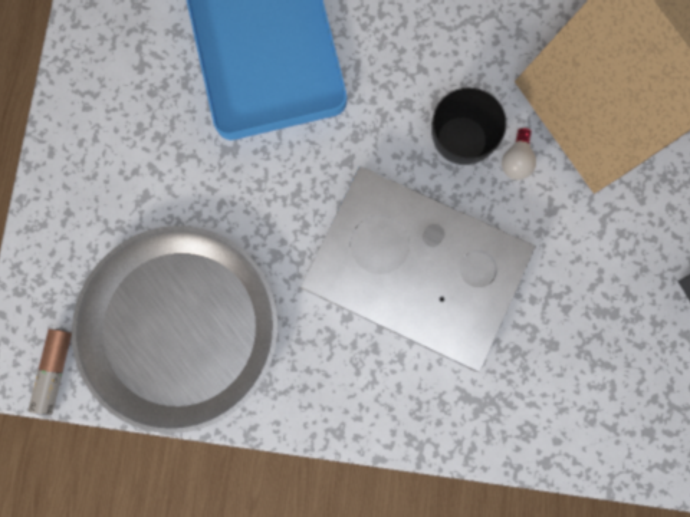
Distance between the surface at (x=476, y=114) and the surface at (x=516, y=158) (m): 0.053
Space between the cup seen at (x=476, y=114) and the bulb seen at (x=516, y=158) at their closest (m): 0.010
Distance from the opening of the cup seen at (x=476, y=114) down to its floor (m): 0.042
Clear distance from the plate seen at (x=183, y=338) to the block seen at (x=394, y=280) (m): 0.022
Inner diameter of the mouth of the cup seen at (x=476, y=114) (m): 0.055
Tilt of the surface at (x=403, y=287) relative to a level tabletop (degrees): 0
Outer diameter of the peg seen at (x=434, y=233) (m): 0.015
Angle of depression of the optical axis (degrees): 82
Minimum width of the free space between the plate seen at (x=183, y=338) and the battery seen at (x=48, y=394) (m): 0.007
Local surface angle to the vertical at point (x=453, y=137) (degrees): 90
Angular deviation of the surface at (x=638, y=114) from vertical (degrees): 22
